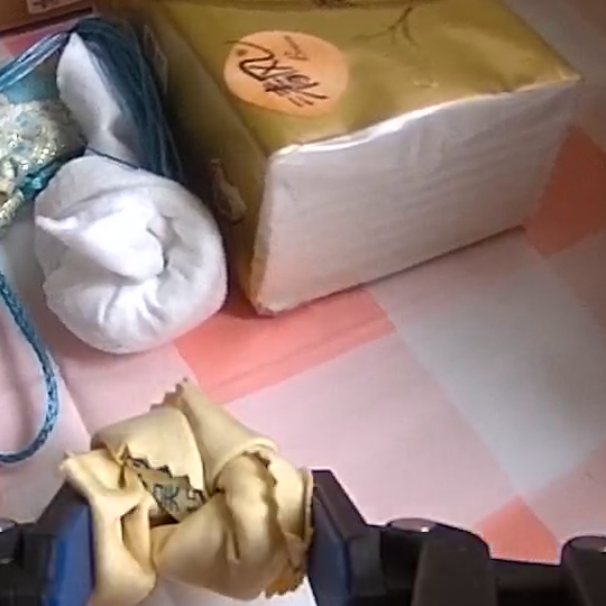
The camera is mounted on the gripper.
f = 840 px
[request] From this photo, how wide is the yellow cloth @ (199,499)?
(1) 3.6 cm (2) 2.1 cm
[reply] 1
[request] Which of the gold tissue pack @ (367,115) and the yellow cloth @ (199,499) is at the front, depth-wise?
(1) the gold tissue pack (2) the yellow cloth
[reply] 2
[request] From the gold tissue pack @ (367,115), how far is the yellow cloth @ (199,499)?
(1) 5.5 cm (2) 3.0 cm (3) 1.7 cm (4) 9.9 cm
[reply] 4
